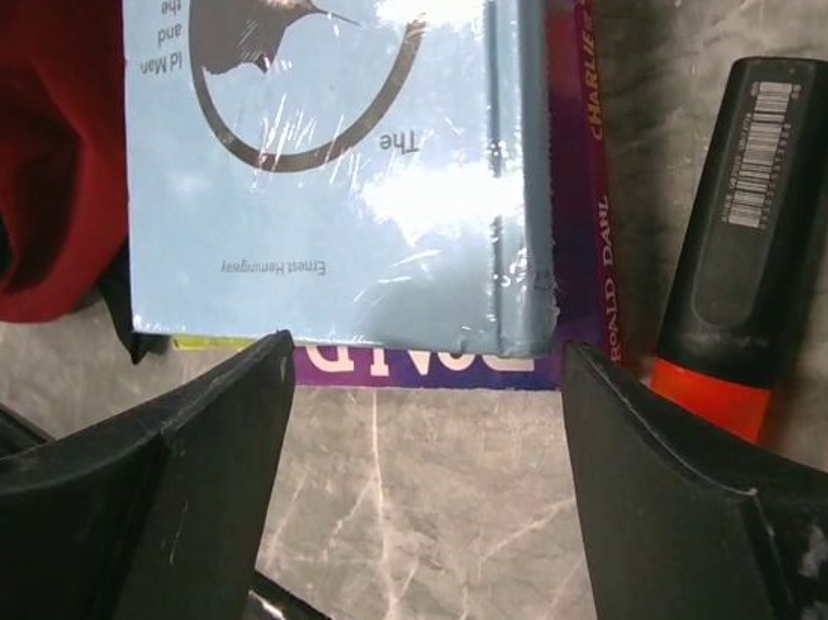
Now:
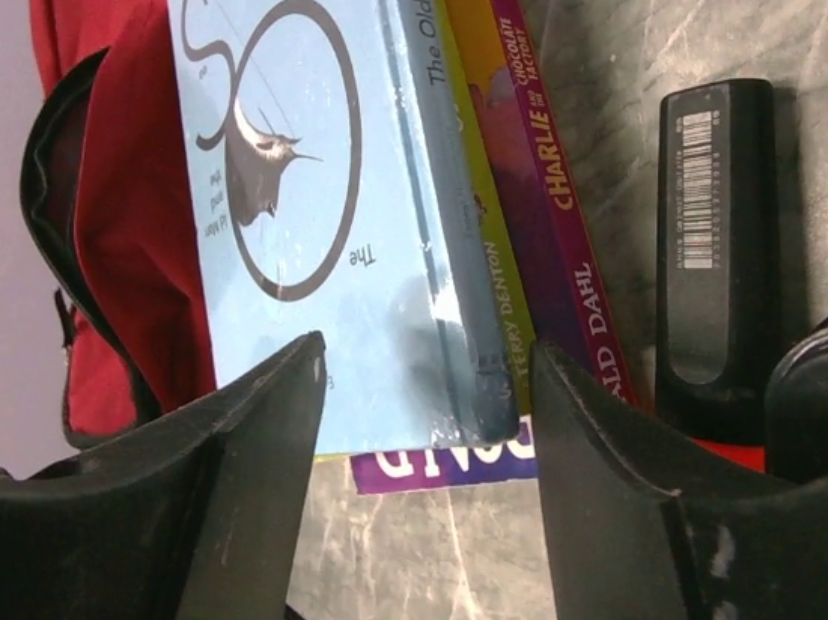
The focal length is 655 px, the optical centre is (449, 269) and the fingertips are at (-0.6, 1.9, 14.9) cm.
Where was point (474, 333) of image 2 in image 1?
[535, 247]
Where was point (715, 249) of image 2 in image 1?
[765, 211]
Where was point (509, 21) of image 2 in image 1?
out of view
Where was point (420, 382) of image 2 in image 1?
[454, 285]
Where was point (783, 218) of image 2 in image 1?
[822, 196]
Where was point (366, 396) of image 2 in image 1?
[371, 290]
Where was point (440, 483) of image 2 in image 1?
[387, 383]
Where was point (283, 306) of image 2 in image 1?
[263, 175]
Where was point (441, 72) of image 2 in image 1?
out of view
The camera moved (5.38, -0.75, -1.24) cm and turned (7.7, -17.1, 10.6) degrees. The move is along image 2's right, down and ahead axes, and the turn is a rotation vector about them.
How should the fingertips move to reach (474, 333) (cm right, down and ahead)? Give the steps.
In image 1: (535, 247)
Lens distortion: small
Without the rotation = (535, 247) rotated by (-7.7, 17.1, -10.6) degrees = (751, 301)
Shift in x = 751 - 474 = 277 px
Pixels from centre = 751 - 449 = 302 px
Depth = (focal length * move right - pixels from centre * move ahead) / shift = (655 * 5.38 - 302 * (-1.24)) / 277 = (3523.9 - (-374.48)) / 277 = 3898.38 / 277 = 14.1 cm
Right of the camera = (x - centre x) * depth / focal length = (474 - 449) * 14.1 / 655 = 0.5 cm
Down from the camera = (y - centre y) * depth / focal length = (333 - 269) * 14.1 / 655 = 1.4 cm
From the fingertips = (right, down, depth) - fingertips = (0.5, 1.4, 14.1) - (-0.6, 1.9, 14.9) = (1.1, -0.5, -0.8) cm
Would closing now pinch that exact spot? maybe
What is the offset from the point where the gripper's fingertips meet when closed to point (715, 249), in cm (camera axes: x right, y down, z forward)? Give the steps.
In image 1: (765, 211)
Lens distortion: small
Without the rotation = (765, 211) rotated by (-7.7, 17.1, -10.6) degrees = (1038, 206)
Shift in x = 1038 - 715 = 323 px
Pixels from centre = 1038 - 449 = 589 px
Depth = (focal length * move right - pixels from centre * move ahead) / shift = (655 * 5.38 - 589 * (-1.24)) / 323 = (3523.9 - (-730.36)) / 323 = 4254.26 / 323 = 13.2 cm
Right of the camera = (x - centre x) * depth / focal length = (715 - 449) * 13.2 / 655 = 5.4 cm
Down from the camera = (y - centre y) * depth / focal length = (249 - 269) * 13.2 / 655 = -0.4 cm
From the fingertips = (right, down, depth) - fingertips = (5.4, -0.4, 13.2) - (-0.6, 1.9, 14.9) = (6.0, -2.3, -1.7) cm
Would closing now pinch that exact spot? no
